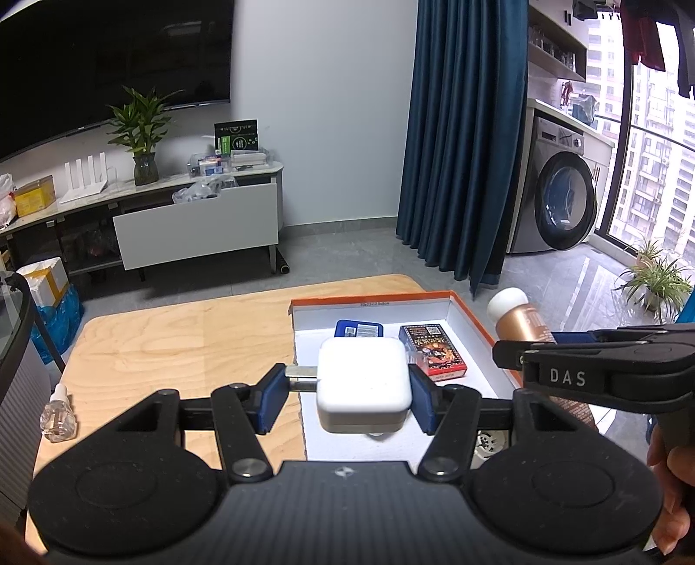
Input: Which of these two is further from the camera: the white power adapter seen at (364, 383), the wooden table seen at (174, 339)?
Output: The wooden table
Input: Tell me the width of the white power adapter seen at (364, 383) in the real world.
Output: Approximately 3.9 cm
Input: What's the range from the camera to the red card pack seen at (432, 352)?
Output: Approximately 37.1 cm
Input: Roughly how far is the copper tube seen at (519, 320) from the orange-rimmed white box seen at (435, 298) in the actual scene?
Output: Approximately 24.8 cm
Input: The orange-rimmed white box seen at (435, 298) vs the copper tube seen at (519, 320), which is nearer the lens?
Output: The copper tube
